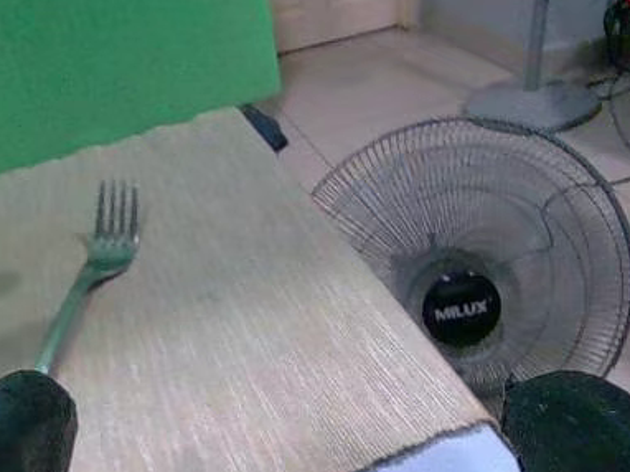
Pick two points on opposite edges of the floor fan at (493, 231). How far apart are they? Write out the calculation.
Physical size ≈ 37.1 cm
Edges: (407, 125), (608, 371)
Size in the image = sqrt((608 - 407)^2 + (371 - 125)^2) = 318 px
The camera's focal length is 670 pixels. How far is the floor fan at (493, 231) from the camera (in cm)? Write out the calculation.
Distance from the camera = focal length * physical size / size in the image = 670 * 37.1 / 318 = 78.2 cm
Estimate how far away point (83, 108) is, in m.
0.420
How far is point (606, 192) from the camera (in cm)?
72.7
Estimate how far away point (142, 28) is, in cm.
40.1
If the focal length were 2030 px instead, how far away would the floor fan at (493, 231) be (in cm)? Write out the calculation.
Distance from the camera = focal length * physical size / size in the image = 2030 * 37.1 / 318 = 236.8 cm
